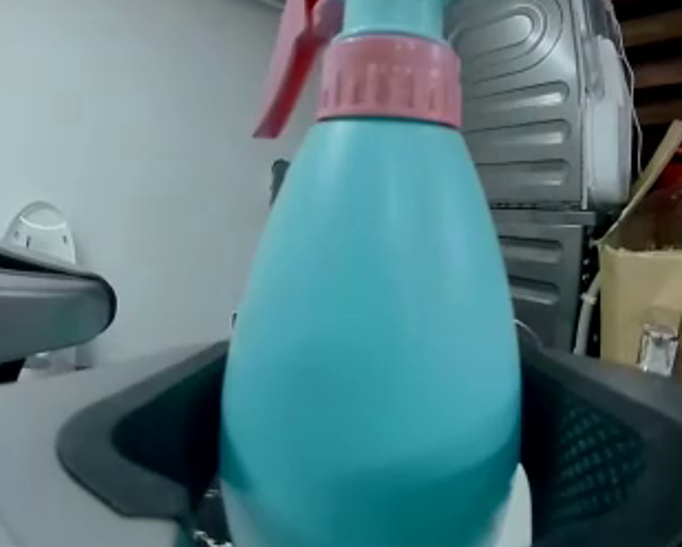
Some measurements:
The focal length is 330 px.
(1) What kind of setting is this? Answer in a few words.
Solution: A cluttered indoor utility or storage area
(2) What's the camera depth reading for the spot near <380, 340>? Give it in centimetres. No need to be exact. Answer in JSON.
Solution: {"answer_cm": 5}
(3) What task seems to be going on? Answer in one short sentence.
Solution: The gripper seems to be grasping or holding a spray bottle.
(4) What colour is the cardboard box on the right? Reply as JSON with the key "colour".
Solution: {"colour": "tan"}
